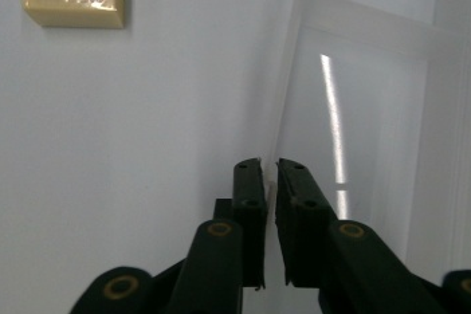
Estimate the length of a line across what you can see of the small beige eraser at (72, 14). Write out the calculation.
Physical size ≈ 3.3 cm
Opposite edges: (28, 14), (122, 14)
Size in the image = 122 - 28 = 94 px
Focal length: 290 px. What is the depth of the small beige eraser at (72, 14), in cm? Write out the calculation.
Distance from the camera = focal length · physical size / size in the image = 290 · 3.3 / 94 = 10.2 cm
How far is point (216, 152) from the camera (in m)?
0.118
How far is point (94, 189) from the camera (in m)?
0.111
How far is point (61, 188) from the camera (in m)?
0.110
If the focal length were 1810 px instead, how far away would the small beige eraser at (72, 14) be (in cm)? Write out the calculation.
Distance from the camera = focal length · physical size / size in the image = 1810 · 3.3 / 94 = 63.5 cm
